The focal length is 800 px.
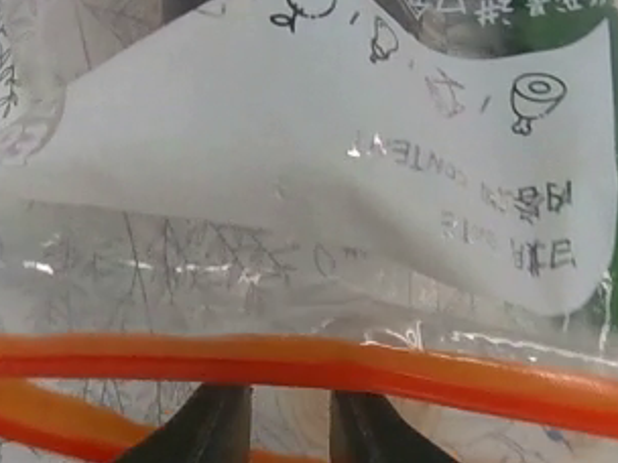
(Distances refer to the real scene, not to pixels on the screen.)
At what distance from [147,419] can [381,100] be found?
10.8 cm

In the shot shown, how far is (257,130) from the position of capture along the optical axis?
13.7 cm

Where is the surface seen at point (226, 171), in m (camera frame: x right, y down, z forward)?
(-0.014, -0.010, 0.138)

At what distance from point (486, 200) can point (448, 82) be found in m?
0.023

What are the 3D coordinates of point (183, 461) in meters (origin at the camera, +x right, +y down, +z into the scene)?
(-0.015, 0.027, 0.092)

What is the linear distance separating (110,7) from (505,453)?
0.164 meters

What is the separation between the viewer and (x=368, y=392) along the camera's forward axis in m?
0.122

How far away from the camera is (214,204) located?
0.460 ft

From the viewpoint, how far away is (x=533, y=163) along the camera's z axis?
0.149 meters

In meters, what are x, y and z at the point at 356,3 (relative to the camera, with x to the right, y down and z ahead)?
(0.008, -0.041, 0.145)

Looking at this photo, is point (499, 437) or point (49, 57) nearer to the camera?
point (499, 437)

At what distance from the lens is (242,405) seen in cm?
12.3

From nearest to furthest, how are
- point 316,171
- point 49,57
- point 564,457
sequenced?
1. point 316,171
2. point 564,457
3. point 49,57

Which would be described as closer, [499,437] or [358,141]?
[358,141]

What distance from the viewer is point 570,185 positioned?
14.7 cm

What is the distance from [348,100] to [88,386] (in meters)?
0.111

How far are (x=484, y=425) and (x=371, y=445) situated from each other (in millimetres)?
116

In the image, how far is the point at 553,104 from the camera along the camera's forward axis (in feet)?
0.504

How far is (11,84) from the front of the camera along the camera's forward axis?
22.4 centimetres

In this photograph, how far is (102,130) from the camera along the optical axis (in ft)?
0.449

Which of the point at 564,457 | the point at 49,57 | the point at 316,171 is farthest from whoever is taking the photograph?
the point at 49,57

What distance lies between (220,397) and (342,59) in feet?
0.204
